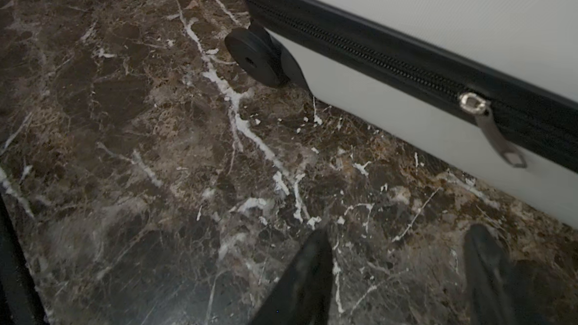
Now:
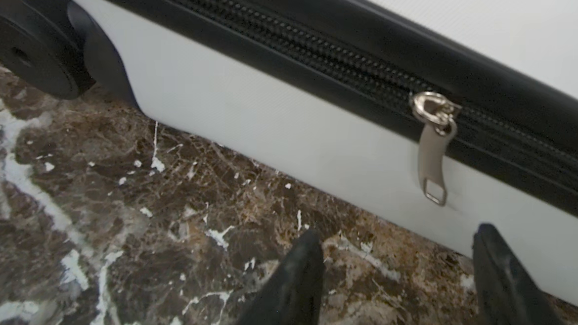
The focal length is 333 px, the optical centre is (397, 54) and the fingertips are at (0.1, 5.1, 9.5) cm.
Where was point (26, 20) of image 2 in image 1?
[253, 43]
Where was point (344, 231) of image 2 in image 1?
[451, 169]
